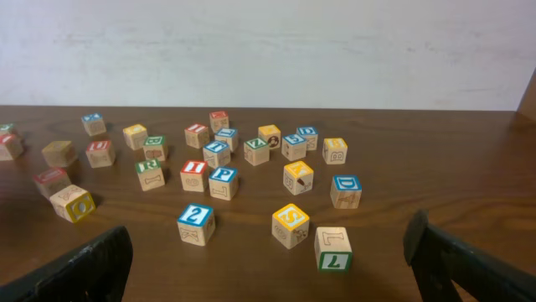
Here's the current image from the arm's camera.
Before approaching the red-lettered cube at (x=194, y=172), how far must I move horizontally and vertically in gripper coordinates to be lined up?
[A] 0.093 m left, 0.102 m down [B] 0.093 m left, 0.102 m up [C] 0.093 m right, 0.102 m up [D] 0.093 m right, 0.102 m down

A

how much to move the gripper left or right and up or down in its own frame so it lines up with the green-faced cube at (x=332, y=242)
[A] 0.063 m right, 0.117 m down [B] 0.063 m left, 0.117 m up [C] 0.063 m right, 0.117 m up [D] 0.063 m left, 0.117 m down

A

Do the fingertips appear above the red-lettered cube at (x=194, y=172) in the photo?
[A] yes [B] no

B

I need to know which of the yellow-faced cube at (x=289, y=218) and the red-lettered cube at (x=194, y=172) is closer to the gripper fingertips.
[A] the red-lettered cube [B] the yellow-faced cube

B

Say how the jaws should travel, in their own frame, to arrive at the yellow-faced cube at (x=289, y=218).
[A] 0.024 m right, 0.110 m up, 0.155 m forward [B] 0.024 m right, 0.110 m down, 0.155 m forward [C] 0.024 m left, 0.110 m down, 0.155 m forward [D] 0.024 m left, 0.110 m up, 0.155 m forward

B

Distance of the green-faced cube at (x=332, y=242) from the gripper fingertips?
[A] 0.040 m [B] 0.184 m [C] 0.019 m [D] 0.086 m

B

